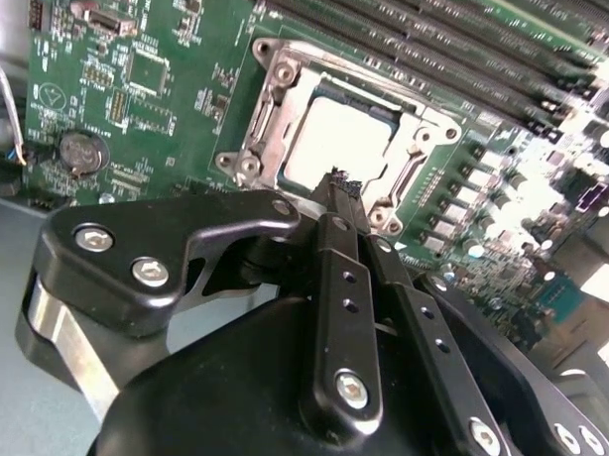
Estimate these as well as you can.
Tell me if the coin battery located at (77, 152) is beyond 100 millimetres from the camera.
yes
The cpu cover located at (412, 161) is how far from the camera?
Depth: 18.6 centimetres.
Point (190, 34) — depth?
Its depth is about 16.7 centimetres.
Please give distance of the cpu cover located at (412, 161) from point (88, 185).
approx 16.6 centimetres
